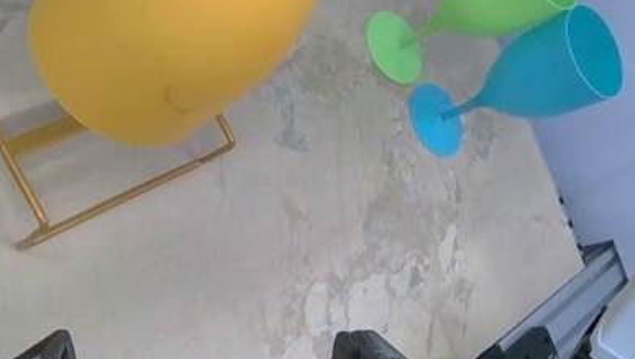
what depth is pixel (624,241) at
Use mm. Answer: Close to 846mm.
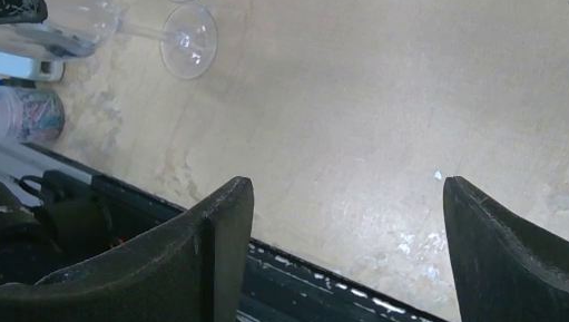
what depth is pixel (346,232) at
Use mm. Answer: Close to 371mm.
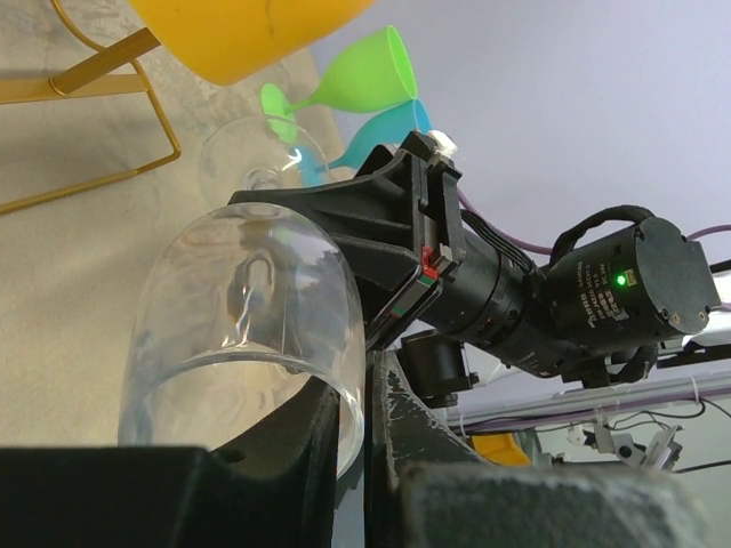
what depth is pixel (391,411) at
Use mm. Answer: Close to 97mm.
